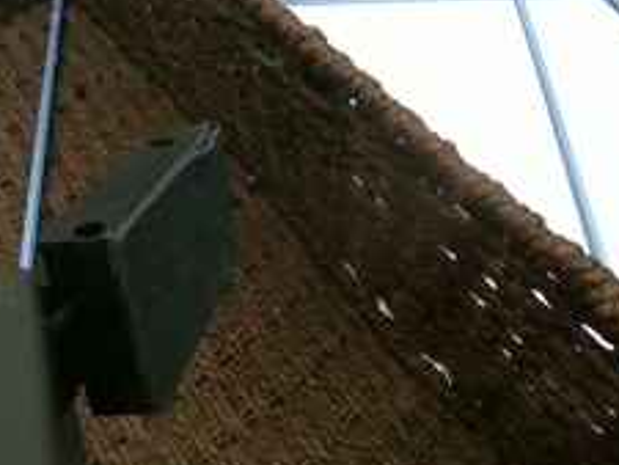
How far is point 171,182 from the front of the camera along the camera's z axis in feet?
0.29

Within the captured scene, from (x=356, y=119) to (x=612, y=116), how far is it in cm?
20.5

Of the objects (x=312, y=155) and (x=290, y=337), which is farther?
(x=290, y=337)

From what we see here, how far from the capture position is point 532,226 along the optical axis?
126 mm

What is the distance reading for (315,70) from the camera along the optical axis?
0.525 feet

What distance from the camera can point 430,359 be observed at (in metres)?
0.22

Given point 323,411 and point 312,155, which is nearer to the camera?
point 312,155

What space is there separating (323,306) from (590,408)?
0.395 feet

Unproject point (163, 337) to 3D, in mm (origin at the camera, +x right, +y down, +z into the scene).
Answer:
(-20, 14, 87)

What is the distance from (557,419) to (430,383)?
66 millimetres

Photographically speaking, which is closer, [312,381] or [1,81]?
[312,381]

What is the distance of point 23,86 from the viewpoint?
0.31 metres

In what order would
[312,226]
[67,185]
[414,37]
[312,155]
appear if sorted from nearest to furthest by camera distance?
[312,155], [312,226], [67,185], [414,37]

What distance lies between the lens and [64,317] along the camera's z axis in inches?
3.07

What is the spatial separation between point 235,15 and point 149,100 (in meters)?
0.13

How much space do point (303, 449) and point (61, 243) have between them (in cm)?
16.2

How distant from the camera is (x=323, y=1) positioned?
344 mm

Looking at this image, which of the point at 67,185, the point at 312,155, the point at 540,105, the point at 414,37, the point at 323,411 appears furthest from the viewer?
the point at 414,37

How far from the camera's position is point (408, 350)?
228mm

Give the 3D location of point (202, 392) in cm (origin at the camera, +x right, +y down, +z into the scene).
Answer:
(-3.8, 5.9, 23.0)

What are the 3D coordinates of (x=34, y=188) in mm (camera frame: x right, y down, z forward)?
(-116, -19, 276)

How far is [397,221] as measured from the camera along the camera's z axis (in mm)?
175

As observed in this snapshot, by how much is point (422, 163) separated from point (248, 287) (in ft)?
0.41
